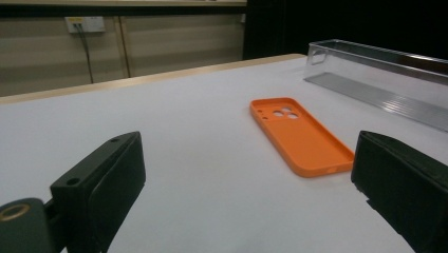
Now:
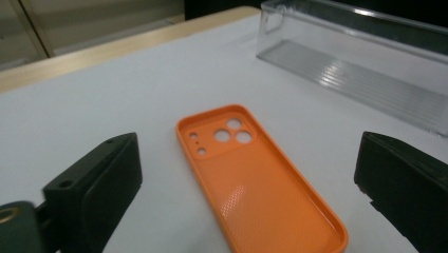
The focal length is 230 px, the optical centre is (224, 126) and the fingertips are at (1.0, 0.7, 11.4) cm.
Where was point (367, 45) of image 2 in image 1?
[392, 76]
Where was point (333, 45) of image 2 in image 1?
[366, 76]
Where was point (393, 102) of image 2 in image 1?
[411, 112]
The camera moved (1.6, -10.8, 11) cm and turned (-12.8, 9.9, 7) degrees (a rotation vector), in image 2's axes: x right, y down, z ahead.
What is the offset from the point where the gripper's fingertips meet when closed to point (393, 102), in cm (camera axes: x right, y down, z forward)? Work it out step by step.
In image 1: (411, 112)
Lens distortion: small
With the camera's turn undone = (411, 112) rotated by (12.8, -9.9, -7) degrees = (354, 44)
Parallax in y = 44 − 102 = -58 px
Pixels from centre = 44 − 126 = -82 px
Depth = (focal length × move down − pixels from centre × move ahead) / parallax = (230 × (-10.8) − (-82) × 11) / (-58) = (-2484 − (-902)) / (-58) = -1582 / (-58) = 27.3 cm
Right of the camera ≈ 20.3 cm
Down from the camera ≈ -2.9 cm
From the fingertips = (right, down, depth) − fingertips = (20.3, -2.9, 27.3) − (1.0, 0.7, 11.4) = (19.3, -3.6, 15.9) cm
Would closing now pinch that exact spot? no
